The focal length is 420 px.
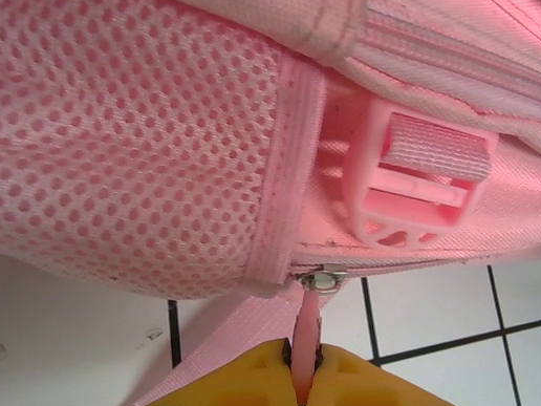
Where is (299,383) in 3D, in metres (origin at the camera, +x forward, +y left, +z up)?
(0.073, -0.005, -0.032)

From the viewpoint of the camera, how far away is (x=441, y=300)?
0.765 ft

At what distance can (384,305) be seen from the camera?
21.6 cm

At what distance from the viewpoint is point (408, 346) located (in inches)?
8.48

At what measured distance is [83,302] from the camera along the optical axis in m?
0.161

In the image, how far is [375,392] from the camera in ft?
0.227

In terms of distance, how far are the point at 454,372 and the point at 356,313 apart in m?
0.072

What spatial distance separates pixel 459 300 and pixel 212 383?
20.8 centimetres

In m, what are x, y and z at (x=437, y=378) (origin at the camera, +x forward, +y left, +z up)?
(0.218, -0.091, -0.096)

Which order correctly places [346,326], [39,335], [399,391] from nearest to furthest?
[399,391], [39,335], [346,326]

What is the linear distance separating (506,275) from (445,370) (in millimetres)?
85

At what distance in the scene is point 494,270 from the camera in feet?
0.846

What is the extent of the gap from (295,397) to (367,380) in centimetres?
1.5

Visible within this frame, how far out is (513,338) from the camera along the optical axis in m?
0.249

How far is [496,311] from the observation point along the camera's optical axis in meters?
0.249

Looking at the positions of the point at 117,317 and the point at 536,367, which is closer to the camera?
the point at 117,317

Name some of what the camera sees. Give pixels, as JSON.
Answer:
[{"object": "pink mesh side pocket", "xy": [115, 144]}]

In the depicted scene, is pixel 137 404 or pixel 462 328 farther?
pixel 462 328
